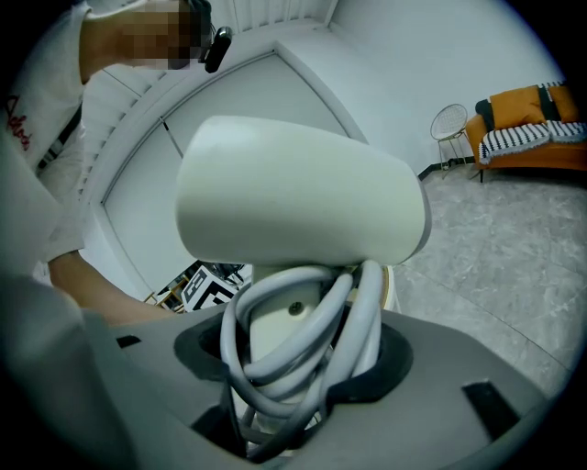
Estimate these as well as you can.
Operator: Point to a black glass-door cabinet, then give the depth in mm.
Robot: I don't see the black glass-door cabinet anywhere in the frame.
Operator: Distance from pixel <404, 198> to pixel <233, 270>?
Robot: roughly 1627 mm
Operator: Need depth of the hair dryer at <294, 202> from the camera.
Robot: roughly 61 mm
